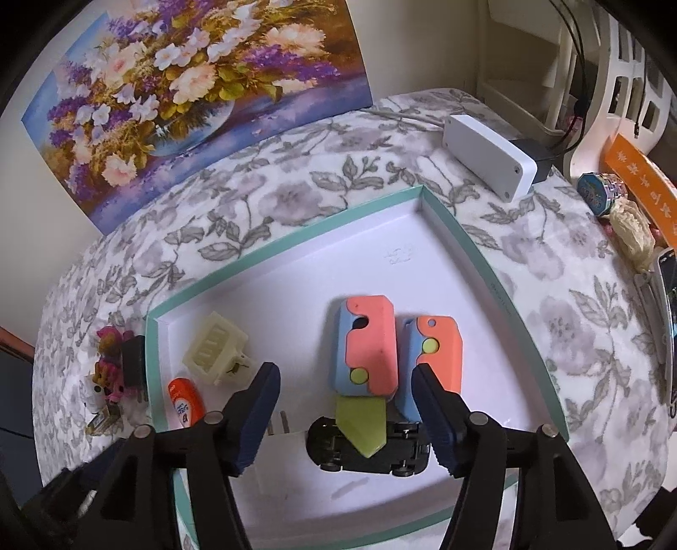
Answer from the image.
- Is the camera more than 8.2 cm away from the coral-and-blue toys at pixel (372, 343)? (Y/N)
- Y
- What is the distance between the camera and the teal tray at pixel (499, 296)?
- 16.0 cm
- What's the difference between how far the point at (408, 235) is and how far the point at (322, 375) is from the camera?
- 3.4 cm
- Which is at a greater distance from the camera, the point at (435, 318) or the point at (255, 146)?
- the point at (255, 146)
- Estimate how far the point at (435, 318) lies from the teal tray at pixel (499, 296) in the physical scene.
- 5.2 cm
